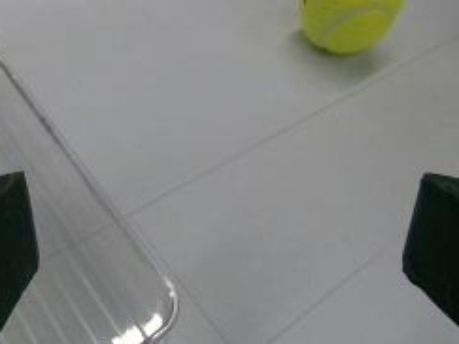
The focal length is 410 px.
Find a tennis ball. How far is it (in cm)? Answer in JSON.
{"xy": [346, 23], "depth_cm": 26.4}
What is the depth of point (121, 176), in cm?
22.5
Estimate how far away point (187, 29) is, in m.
0.305
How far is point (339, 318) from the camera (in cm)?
19.2
